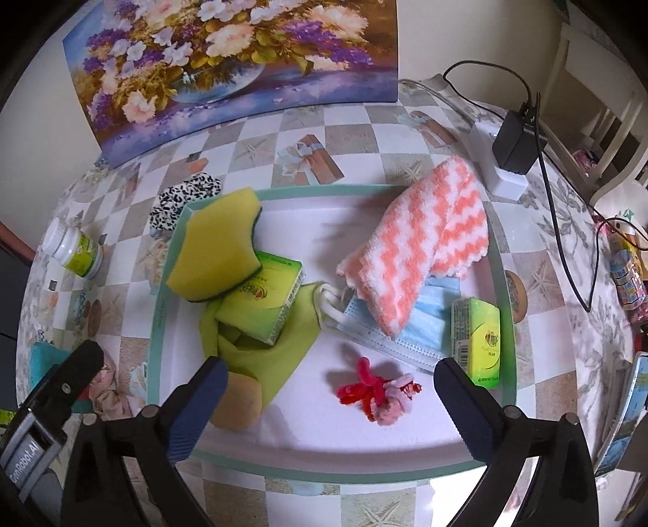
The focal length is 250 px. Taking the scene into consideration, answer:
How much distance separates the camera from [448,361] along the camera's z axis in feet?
0.31

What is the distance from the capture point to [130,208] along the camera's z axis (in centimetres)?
27.9

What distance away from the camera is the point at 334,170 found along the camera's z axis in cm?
24.9

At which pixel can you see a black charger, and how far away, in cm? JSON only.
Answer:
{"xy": [519, 142], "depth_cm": 16.3}

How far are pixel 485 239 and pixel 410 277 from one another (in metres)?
0.09

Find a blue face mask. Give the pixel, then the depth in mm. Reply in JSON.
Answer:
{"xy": [421, 333], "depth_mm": 164}

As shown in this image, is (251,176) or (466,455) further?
(251,176)

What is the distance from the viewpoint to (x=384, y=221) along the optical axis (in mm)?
155

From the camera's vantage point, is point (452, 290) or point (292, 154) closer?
point (452, 290)

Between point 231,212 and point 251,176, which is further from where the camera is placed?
point 251,176

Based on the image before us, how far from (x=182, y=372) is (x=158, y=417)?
0.508 feet

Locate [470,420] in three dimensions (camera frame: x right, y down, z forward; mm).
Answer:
(50, 48, 68)

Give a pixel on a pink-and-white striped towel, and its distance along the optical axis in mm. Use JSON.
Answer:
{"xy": [417, 251], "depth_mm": 144}

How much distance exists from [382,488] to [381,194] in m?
0.25

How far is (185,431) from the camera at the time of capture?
6.3 centimetres

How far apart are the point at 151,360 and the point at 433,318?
0.23 metres

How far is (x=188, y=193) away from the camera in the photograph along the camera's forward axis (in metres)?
0.22

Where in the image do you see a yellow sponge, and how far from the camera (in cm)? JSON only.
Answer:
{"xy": [219, 251], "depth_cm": 16.6}

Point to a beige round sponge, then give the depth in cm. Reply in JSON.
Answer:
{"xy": [239, 401], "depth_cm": 15.8}

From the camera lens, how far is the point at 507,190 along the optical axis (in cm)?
21.7

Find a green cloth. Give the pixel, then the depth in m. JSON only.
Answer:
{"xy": [284, 345], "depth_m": 0.177}

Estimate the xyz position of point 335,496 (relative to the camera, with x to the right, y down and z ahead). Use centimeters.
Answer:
(0.5, 16.8, 14.5)

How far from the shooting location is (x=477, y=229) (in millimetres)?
170
